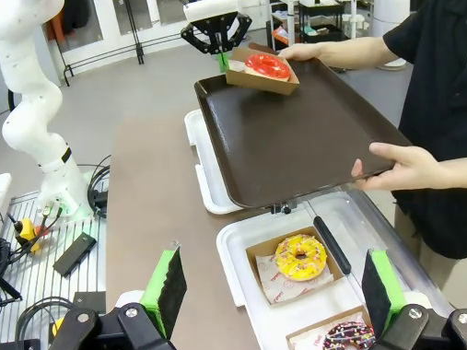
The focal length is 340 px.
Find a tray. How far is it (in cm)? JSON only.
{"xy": [284, 147], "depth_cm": 55.9}
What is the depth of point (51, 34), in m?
3.566
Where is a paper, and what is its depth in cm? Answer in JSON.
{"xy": [279, 288], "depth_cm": 56.8}
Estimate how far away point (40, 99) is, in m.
0.743
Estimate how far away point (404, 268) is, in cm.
54.0
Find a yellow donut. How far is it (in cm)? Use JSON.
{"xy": [299, 255], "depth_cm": 59.5}
